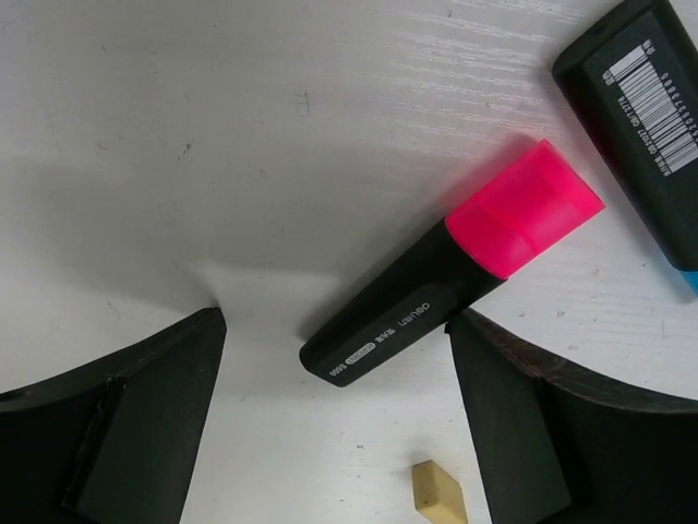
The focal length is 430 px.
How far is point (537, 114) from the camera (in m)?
0.107
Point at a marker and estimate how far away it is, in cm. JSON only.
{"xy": [537, 202], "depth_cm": 10.5}
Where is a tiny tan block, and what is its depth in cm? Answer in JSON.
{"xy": [440, 501], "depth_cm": 19.6}
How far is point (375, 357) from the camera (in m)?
0.145
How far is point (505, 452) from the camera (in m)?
0.098
